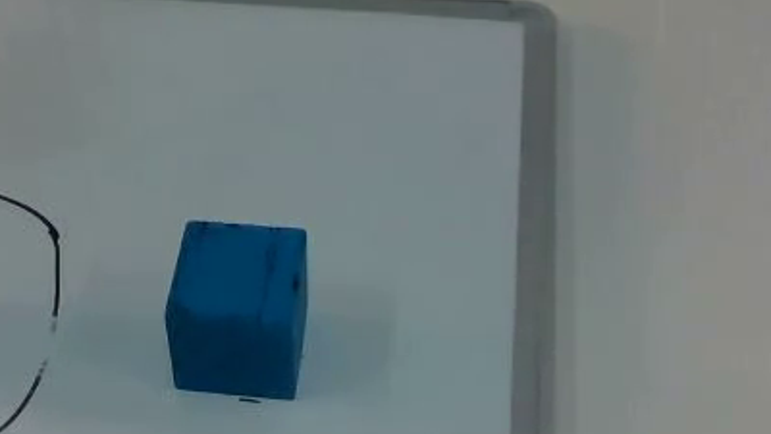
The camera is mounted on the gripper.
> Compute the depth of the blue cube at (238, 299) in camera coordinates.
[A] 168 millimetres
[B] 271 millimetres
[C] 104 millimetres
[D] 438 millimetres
[D] 438 millimetres
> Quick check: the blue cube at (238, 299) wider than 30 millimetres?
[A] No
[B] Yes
[B] Yes
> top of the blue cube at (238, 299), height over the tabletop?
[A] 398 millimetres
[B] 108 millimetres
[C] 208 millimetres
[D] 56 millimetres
[D] 56 millimetres
